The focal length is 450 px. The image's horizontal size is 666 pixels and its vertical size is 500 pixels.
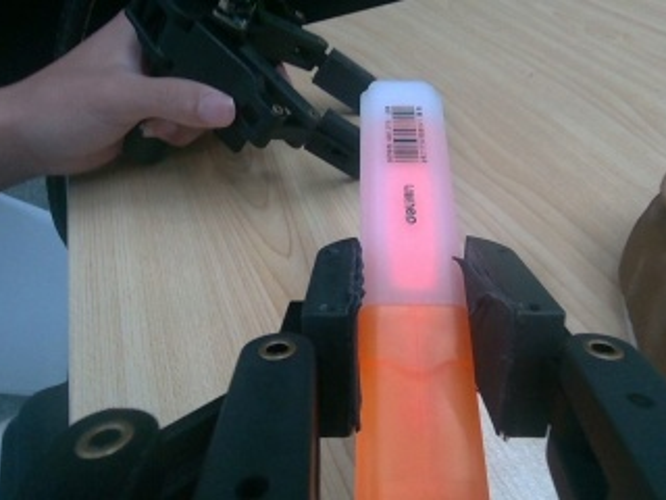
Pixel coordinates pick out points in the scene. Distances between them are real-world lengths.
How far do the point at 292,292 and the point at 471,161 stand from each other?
12.7 cm

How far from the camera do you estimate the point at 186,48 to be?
0.20 m

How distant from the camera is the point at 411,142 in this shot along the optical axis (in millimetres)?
123

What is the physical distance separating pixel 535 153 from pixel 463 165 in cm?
4.3

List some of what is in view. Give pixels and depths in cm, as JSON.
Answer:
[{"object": "marker", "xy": [411, 261], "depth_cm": 9.4}]

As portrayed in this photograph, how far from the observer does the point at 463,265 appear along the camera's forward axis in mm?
93

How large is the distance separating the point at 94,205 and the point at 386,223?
0.22 meters

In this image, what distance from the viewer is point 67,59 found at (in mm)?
236

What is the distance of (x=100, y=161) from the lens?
269 millimetres

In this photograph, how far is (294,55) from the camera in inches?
10.70

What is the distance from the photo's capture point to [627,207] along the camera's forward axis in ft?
0.69

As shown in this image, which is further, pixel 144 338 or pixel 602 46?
pixel 602 46

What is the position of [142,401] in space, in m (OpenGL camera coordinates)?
(-0.071, -0.057, -0.178)

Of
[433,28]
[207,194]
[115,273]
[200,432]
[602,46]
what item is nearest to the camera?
[200,432]

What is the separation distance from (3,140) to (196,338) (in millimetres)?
148

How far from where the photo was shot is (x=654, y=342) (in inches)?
5.92

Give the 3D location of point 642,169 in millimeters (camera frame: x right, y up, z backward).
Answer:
(166, 43, -227)

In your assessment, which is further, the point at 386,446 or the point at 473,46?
the point at 473,46
